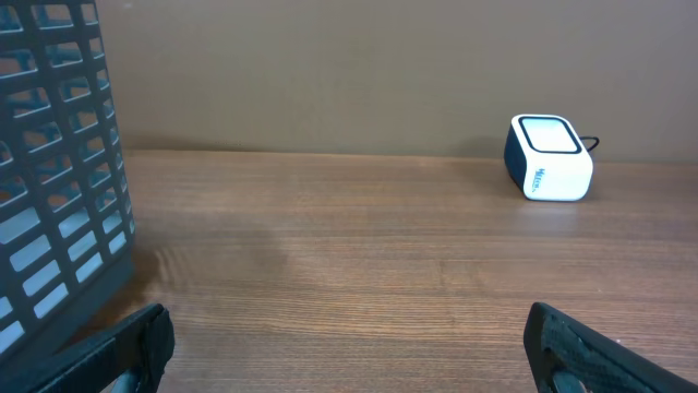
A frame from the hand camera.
Q1. Could you estimate how far the plain brown wall at (326, 66) is from the camera?
A1. Depth: 56.5 cm.

Q2. Let me know the depth of pixel (212, 16).
A2. 53.5 cm or so.

Q3. Which of the two, pixel (664, 274) or pixel (60, 114), is further from the camera?
A3. It's pixel (664, 274).

Q4. Would you say pixel (115, 318) lies more than 20 cm from where the camera is? Reply YES or NO.
A4. YES

